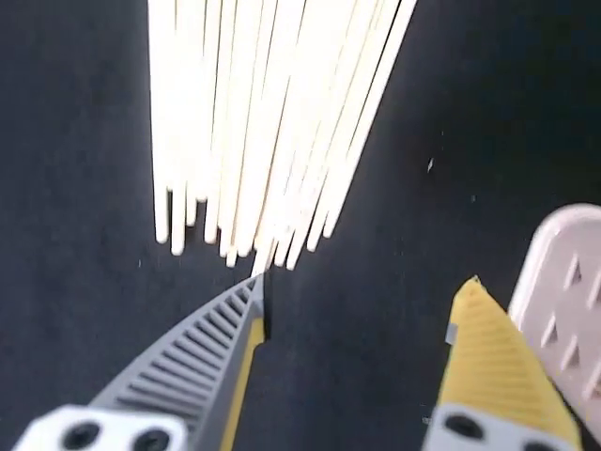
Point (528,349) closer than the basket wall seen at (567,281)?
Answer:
yes
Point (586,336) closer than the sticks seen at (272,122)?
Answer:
yes
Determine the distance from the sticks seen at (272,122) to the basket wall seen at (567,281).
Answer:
approximately 14.4 cm
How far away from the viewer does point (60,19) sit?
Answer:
approximately 19.7 cm
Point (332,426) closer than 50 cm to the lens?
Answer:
yes
